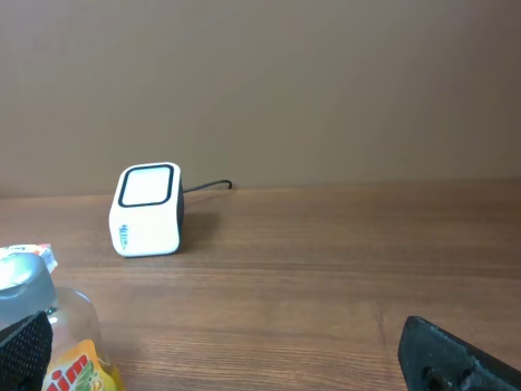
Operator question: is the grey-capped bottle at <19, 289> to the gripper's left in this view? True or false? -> True
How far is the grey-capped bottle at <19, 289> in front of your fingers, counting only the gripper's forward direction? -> About 6.7 centimeters
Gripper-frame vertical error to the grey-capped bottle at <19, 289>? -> 4.0 centimeters down
